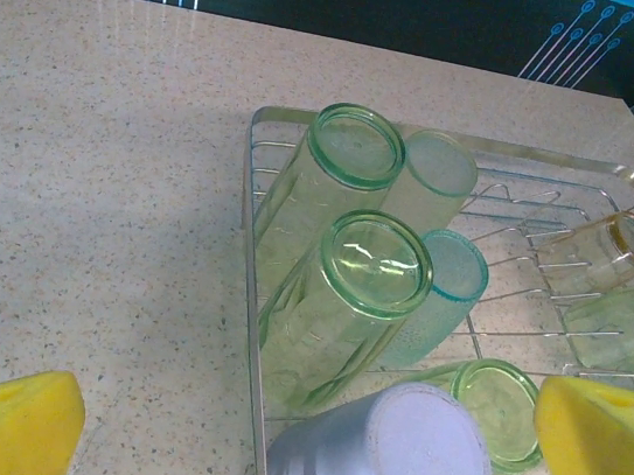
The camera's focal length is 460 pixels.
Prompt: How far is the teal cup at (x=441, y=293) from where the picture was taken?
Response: roughly 28.3 centimetres

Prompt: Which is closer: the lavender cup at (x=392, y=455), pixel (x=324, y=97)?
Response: the lavender cup at (x=392, y=455)

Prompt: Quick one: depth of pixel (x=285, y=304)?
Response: roughly 25.5 centimetres

